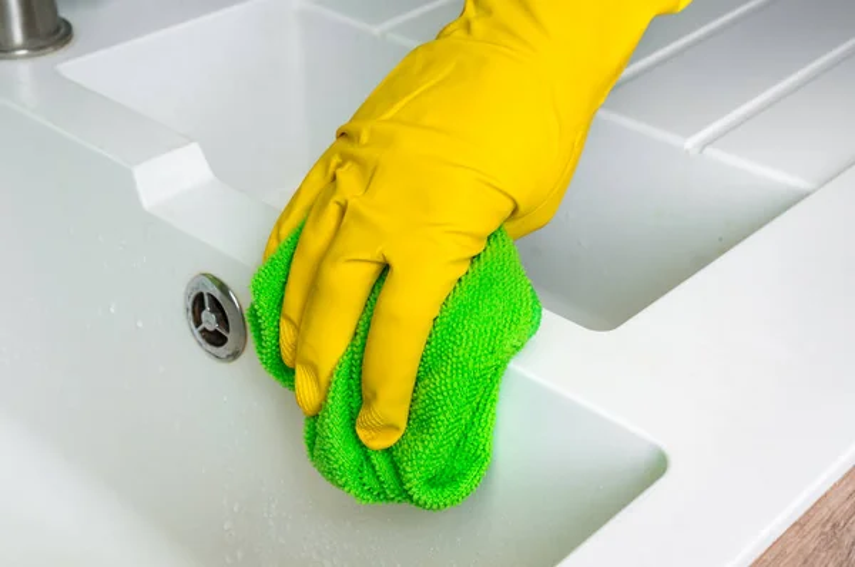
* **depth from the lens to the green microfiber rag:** 70.9 cm
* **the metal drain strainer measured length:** 4.4 cm
